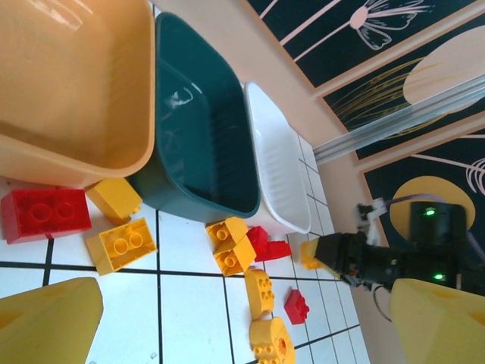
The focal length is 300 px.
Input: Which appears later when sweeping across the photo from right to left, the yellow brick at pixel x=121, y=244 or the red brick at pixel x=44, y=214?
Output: the red brick
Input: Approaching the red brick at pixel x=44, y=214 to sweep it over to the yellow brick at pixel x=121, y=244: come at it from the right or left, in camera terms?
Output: left
